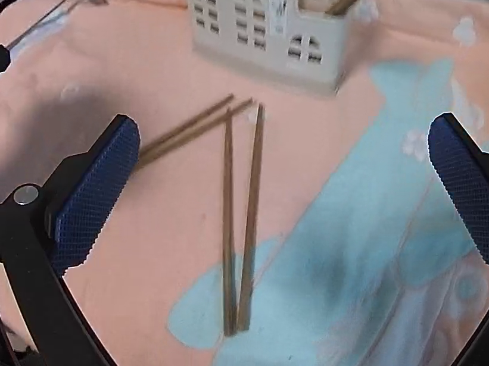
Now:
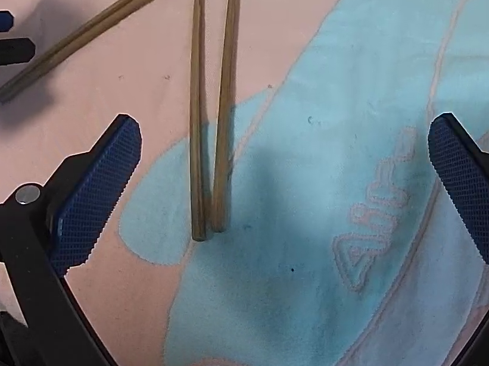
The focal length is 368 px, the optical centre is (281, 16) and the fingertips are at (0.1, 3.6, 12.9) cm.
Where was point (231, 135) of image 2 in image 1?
[252, 266]
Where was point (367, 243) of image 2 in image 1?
[339, 345]
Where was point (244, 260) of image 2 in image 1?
[258, 350]
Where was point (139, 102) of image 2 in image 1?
[180, 235]
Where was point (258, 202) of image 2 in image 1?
[269, 313]
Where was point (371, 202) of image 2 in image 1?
[346, 320]
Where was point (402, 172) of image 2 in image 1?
[370, 303]
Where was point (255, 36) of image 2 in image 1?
[272, 190]
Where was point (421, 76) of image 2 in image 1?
[394, 235]
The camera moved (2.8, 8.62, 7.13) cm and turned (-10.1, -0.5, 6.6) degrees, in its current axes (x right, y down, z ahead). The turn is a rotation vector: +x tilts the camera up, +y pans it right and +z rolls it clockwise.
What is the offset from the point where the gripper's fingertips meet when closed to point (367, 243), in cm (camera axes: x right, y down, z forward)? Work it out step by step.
Same point in image 1: (339, 345)
Lens distortion: too large to triangulate
Estimated depth ≈ 14.8 cm
Right of the camera ≈ 4.1 cm
Down from the camera ≈ 10.9 cm
Offset = (right, down, depth) − fingertips = (4.1, 10.9, 14.8) − (0.1, 3.6, 12.9) = (4.0, 7.3, 1.9) cm
Would the fingertips close on that exact spot? no
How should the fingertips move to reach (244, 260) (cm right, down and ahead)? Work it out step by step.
Same point in image 1: (258, 350)
Lens distortion: too large to triangulate
Estimated depth ≈ 14.6 cm
Right of the camera ≈ -1.8 cm
Down from the camera ≈ 11.7 cm
Offset = (right, down, depth) − fingertips = (-1.8, 11.7, 14.6) − (0.1, 3.6, 12.9) = (-1.9, 8.1, 1.7) cm
Would the fingertips close on that exact spot? no
